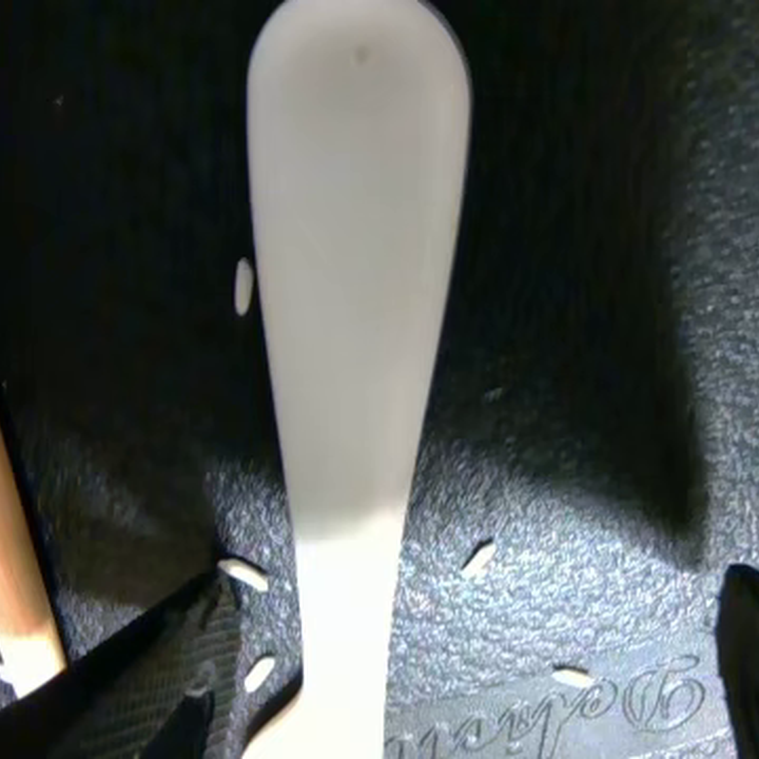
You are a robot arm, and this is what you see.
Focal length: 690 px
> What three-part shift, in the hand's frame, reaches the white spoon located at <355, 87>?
1.3 cm left, 6.9 cm up and 0.7 cm forward to reach the white spoon located at <355, 87>.
